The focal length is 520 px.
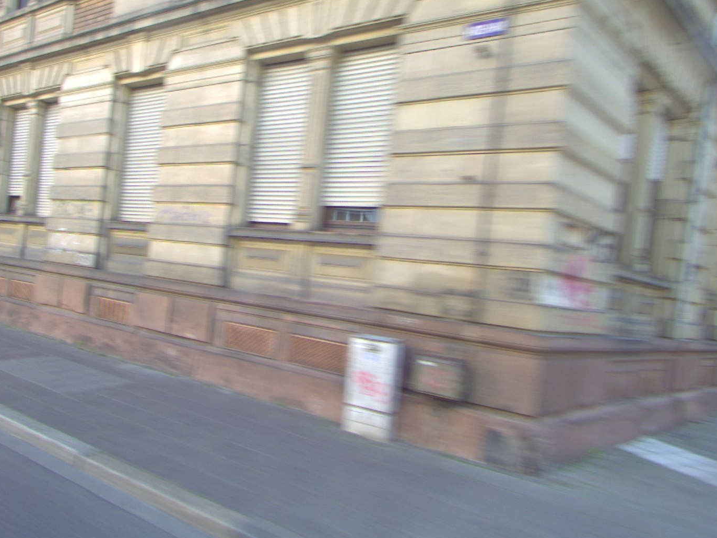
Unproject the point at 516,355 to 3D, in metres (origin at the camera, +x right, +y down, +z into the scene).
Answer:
(1.37, 0.73, 4.66)

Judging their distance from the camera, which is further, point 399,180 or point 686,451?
point 686,451

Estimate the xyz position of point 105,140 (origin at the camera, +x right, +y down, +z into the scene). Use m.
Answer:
(-4.01, -1.96, 7.91)

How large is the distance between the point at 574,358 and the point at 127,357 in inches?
222

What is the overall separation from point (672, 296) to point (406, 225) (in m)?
4.29

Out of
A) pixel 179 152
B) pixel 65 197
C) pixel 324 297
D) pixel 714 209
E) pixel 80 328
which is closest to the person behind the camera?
pixel 324 297

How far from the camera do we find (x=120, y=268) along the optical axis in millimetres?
7698

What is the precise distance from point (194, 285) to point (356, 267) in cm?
241

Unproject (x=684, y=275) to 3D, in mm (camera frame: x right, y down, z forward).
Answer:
(4393, 93, 7472)

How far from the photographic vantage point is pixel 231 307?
6.28m

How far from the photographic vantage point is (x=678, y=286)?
7365 mm

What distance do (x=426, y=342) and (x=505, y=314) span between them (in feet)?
2.55

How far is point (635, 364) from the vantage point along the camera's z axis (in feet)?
20.9

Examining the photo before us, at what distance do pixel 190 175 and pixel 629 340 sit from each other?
570cm

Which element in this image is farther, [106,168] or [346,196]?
[106,168]

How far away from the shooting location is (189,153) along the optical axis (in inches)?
272

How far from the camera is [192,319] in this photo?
6.56 metres

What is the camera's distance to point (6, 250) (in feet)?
30.9

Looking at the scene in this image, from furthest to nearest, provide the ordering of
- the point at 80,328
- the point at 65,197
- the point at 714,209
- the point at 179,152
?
the point at 714,209
the point at 65,197
the point at 80,328
the point at 179,152

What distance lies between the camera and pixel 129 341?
7023mm

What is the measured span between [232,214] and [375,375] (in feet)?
9.78

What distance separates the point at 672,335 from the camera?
24.1ft

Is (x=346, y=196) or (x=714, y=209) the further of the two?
(x=714, y=209)
